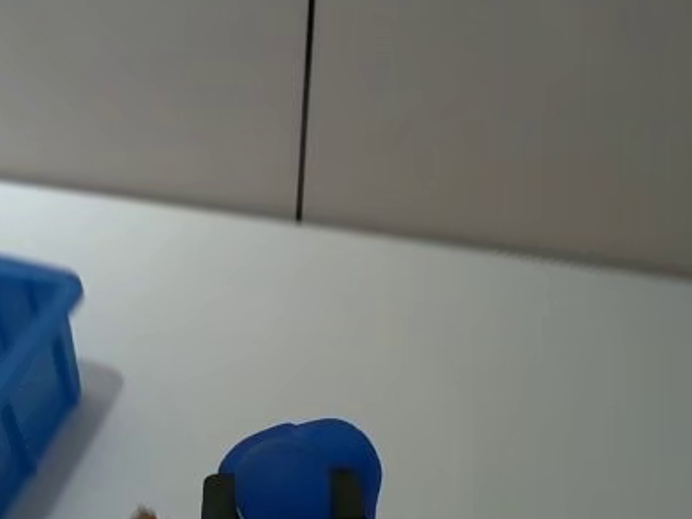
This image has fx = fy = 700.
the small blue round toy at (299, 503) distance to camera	15.7 centimeters
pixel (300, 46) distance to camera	44.9 centimeters
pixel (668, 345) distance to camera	43.9 centimeters
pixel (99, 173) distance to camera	51.8 centimeters
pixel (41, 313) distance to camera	30.1 centimeters
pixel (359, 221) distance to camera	51.3 centimeters
